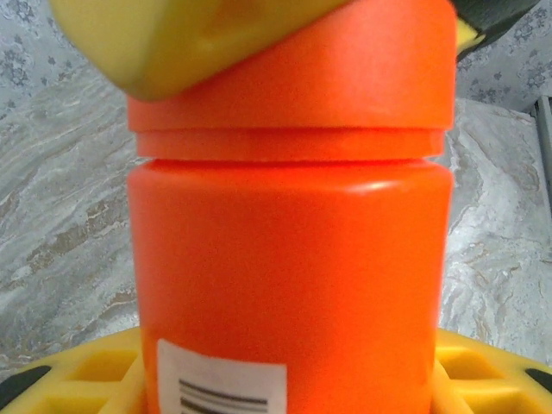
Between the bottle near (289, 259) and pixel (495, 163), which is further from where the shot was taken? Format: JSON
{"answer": "pixel (495, 163)"}
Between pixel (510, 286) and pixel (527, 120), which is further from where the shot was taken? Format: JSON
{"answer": "pixel (527, 120)"}
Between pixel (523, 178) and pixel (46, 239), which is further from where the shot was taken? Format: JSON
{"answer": "pixel (523, 178)"}
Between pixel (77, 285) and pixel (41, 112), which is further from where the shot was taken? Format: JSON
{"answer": "pixel (41, 112)"}
